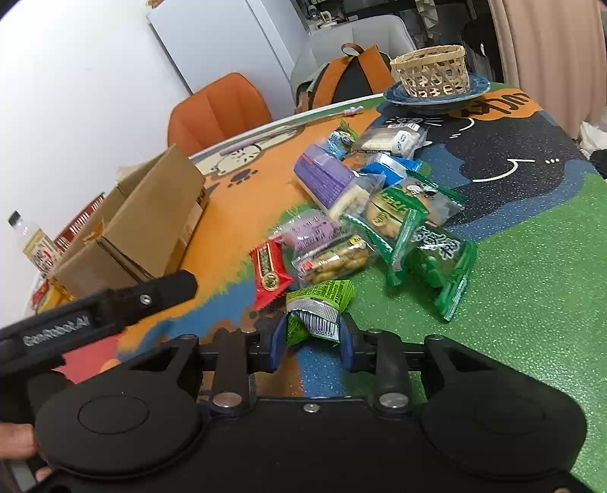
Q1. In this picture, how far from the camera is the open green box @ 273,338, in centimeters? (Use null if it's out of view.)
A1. null

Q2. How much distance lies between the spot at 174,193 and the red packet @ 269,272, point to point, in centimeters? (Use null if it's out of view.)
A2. 19 cm

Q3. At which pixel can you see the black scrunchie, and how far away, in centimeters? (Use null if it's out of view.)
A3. null

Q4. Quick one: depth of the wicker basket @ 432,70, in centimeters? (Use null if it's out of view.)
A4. 27 cm

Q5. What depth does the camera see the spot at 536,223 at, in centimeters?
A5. 16 cm

